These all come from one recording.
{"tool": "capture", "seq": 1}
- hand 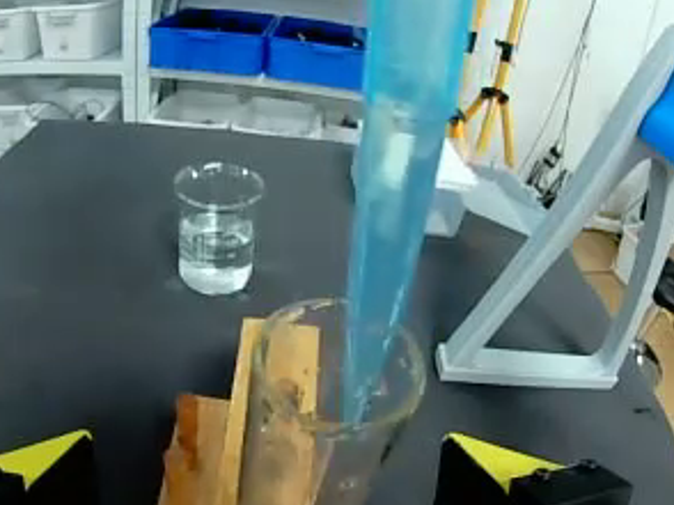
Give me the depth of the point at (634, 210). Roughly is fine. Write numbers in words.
two hundred thirty-six centimetres
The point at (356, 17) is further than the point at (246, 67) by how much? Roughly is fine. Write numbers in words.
forty-six centimetres
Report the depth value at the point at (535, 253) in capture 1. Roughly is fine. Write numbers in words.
twenty-eight centimetres
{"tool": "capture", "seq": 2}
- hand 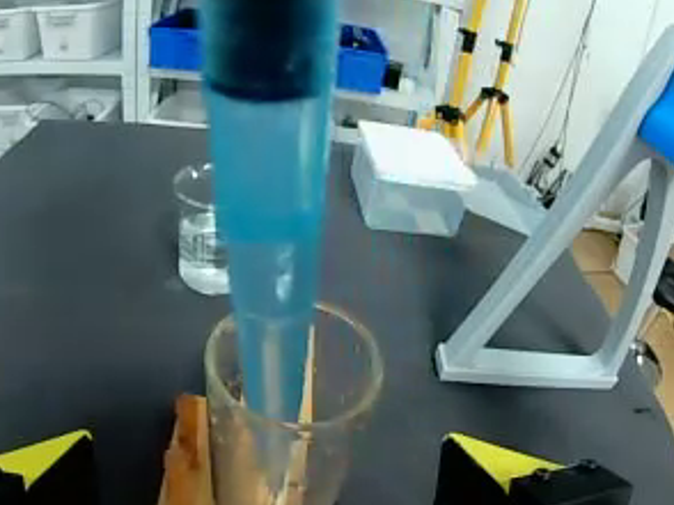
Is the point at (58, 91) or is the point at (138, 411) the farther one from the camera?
the point at (58, 91)
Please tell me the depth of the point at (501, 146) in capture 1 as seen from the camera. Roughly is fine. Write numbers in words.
two hundred thirty-two centimetres
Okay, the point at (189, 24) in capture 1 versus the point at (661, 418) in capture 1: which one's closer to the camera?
the point at (661, 418) in capture 1
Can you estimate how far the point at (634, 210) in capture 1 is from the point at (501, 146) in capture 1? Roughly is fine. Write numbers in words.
ninety centimetres
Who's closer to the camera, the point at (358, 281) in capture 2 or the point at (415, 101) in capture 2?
the point at (358, 281) in capture 2
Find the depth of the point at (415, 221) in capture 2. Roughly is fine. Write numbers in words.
forty-eight centimetres
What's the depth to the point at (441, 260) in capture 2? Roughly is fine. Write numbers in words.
forty-six centimetres
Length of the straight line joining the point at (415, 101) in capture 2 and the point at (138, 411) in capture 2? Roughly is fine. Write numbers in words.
one hundred sixty-seven centimetres
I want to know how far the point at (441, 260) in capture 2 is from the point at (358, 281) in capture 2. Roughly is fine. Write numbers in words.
ten centimetres
